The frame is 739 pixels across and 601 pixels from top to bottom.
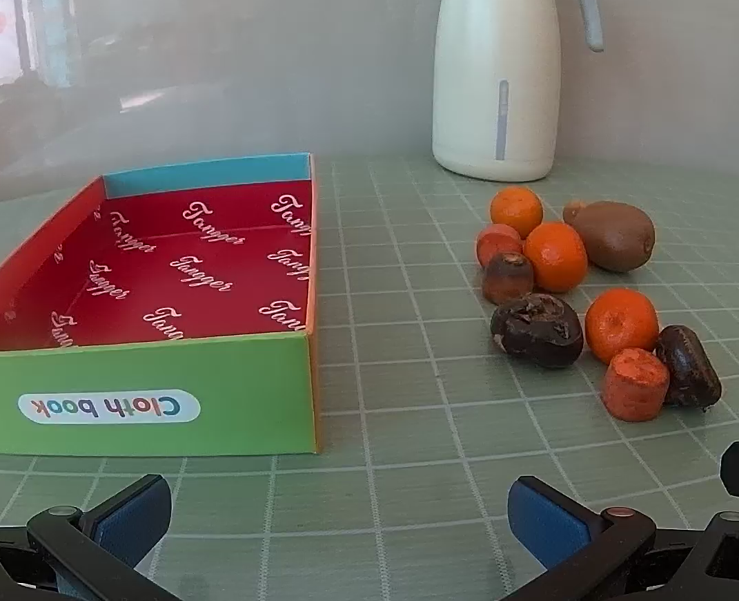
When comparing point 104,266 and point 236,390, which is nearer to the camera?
point 236,390

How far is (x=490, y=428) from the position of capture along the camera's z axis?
0.202 metres

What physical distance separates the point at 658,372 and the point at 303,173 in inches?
10.37

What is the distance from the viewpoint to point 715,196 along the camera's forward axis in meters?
0.500

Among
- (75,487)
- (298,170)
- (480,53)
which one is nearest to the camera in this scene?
(75,487)

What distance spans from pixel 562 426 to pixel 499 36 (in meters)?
0.360

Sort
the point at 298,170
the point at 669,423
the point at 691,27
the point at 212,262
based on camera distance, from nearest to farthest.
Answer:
the point at 669,423, the point at 212,262, the point at 298,170, the point at 691,27

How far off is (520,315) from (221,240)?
8.77 inches

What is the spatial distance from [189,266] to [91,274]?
0.073m

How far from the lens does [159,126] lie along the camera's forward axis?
1.755ft

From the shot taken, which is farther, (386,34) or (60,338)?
(386,34)

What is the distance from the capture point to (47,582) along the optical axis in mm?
73

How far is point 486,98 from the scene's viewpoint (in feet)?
1.432

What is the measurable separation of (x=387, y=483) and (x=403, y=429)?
0.096ft

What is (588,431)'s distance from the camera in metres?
0.198

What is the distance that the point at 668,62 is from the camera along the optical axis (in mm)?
527

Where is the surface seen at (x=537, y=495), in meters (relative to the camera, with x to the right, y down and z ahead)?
(0.041, 0.046, 0.113)

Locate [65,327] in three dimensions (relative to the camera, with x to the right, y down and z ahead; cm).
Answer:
(-17.8, 1.2, 26.6)

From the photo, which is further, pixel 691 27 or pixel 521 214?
pixel 691 27

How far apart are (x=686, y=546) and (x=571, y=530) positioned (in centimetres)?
2.6

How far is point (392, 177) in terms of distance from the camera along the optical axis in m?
0.485

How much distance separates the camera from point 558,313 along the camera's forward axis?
23.3cm

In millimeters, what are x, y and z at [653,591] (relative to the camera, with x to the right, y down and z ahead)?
(43, 42, 59)
